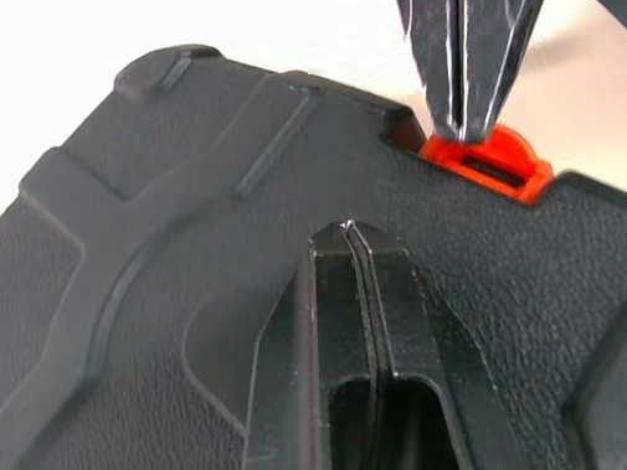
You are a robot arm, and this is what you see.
1. Could you estimate how far point <67, 277> is from the camera (cm)? Return JSON.
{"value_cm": 13.0}
2. In this picture, how far from the camera is point <169, 440> (cm)? Return JSON.
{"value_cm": 9.9}
3. Find out if point <380, 118> is farther than 30cm from the camera
Return JSON.
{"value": false}
4. What is the distance between the camera and point <45, 218> (cm)? Return JSON.
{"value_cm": 14.6}
5. distance point <380, 118> and point <169, 440>
(in cm) Return JSON.
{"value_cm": 8.7}
